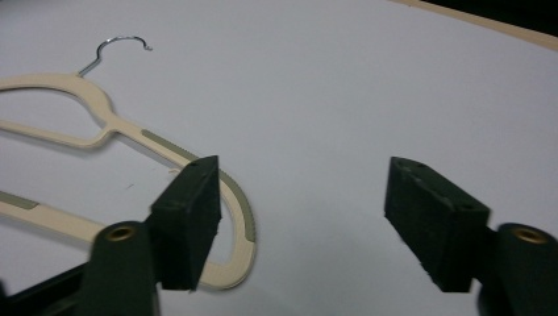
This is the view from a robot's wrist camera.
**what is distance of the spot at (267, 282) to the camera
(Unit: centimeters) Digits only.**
15.7

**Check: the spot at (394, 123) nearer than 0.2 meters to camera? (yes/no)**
no

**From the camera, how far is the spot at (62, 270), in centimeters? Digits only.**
15.8

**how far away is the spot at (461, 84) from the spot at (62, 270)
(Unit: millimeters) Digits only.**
344

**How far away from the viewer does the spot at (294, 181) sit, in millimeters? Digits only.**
199

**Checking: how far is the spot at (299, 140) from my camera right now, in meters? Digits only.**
0.223

